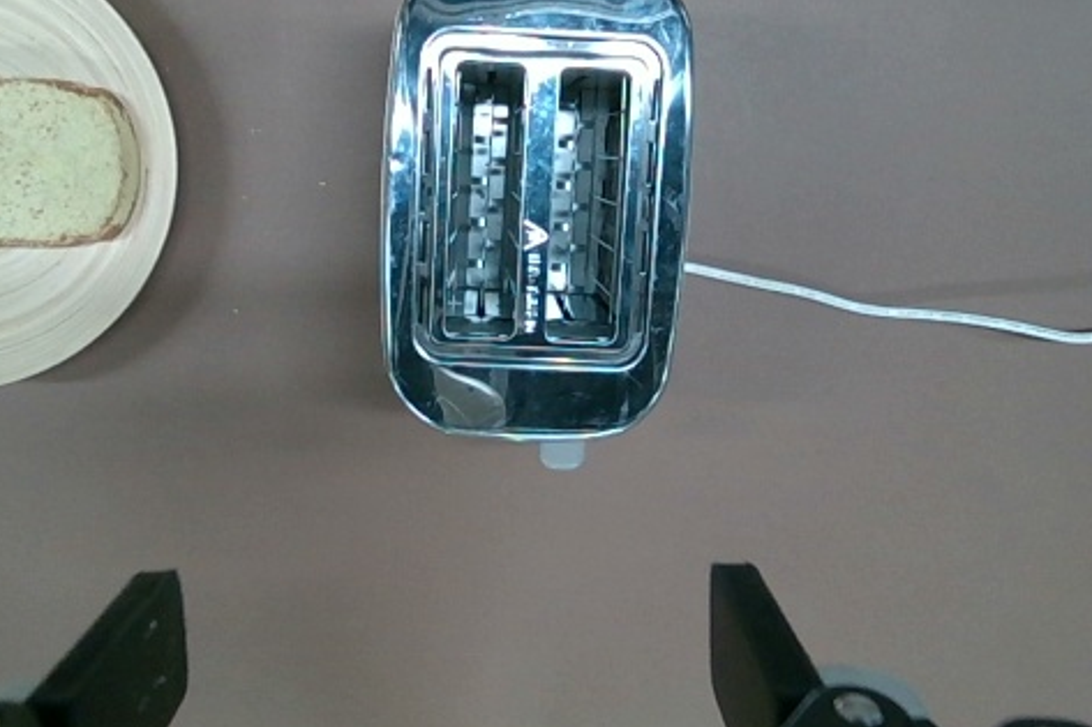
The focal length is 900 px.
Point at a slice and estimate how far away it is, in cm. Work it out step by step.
Pixel: (21, 162)
Endpoints: (24, 79), (24, 245)
Apparent size = 245 - 79 = 166 px
Actual size: about 11.1 cm
Distance from the camera = focal length * actual size / apparent size = 900 * 11.1 / 166 = 60.2 cm
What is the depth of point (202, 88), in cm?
62.0
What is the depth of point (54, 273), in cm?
60.8
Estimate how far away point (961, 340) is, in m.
0.649
